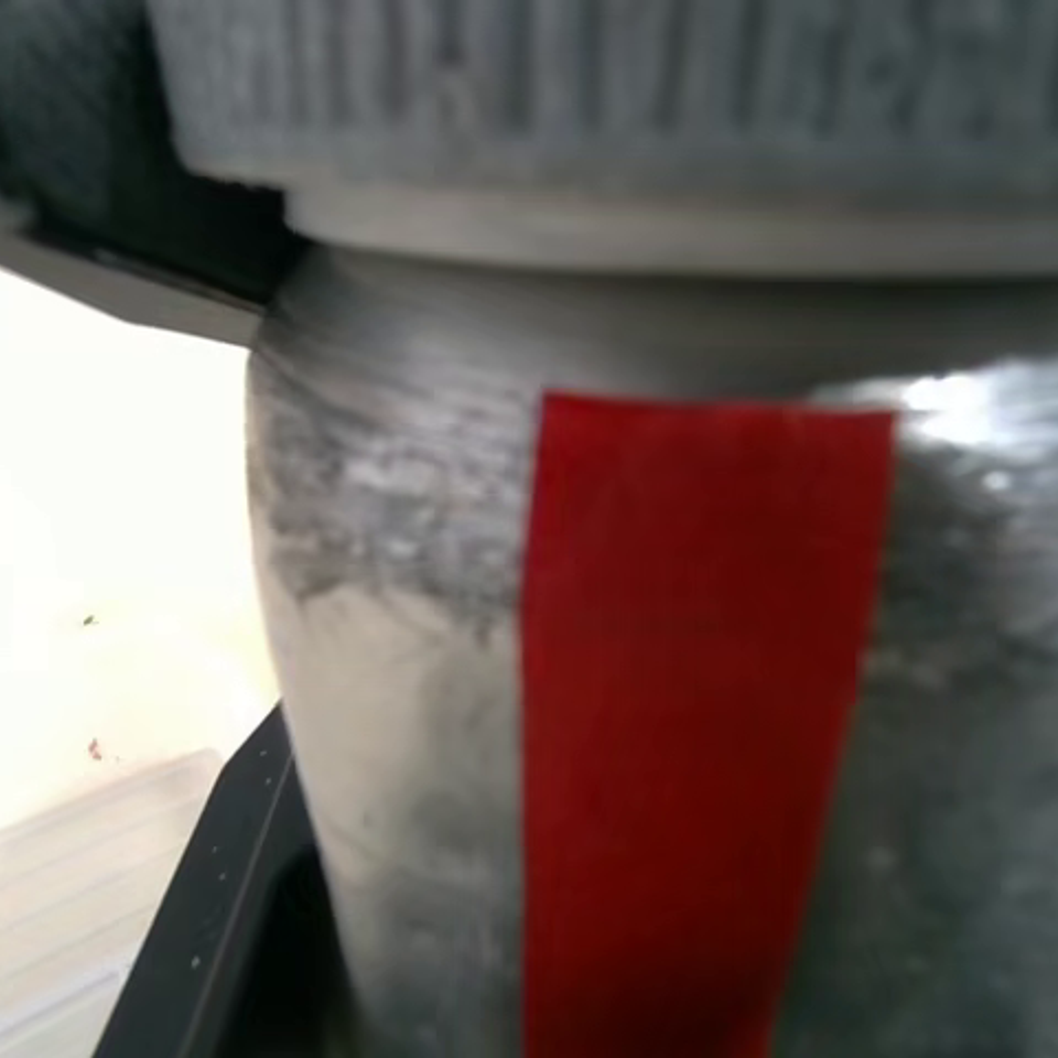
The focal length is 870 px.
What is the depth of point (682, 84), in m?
0.045
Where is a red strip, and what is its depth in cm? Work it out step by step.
Position in the image: (706, 538)
Endpoints: (523, 723), (839, 745)
Size in pixels = √((839 - 523)² + (745 - 723)²) = 317 px
Physical size ≈ 2.0 cm
Depth = focal length · physical size / size in pixels = 870 · 2.0 / 317 = 5.5 cm
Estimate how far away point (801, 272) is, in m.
0.051
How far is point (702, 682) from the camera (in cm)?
5.4
